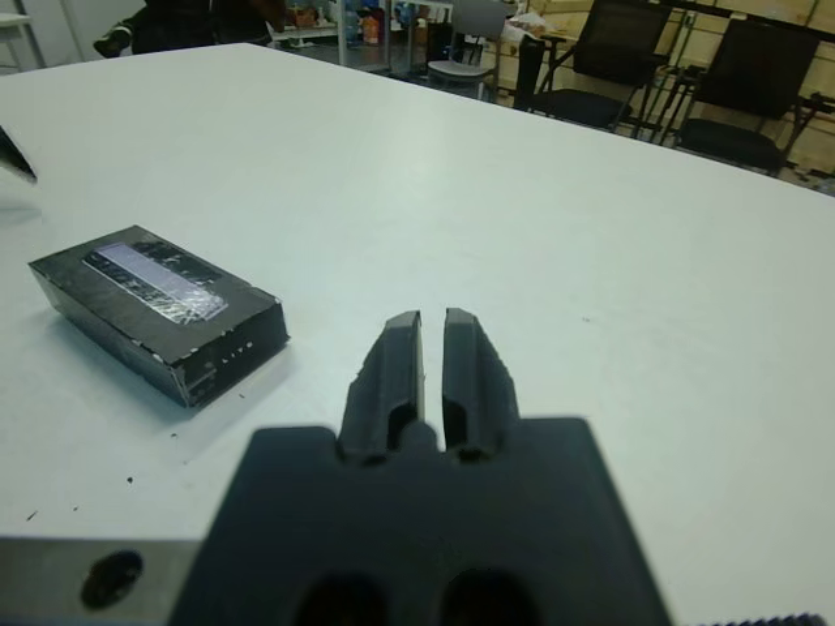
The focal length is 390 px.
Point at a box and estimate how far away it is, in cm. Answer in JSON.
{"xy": [180, 320], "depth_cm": 16.4}
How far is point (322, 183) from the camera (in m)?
0.339
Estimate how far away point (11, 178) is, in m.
0.307
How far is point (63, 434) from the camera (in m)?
0.151
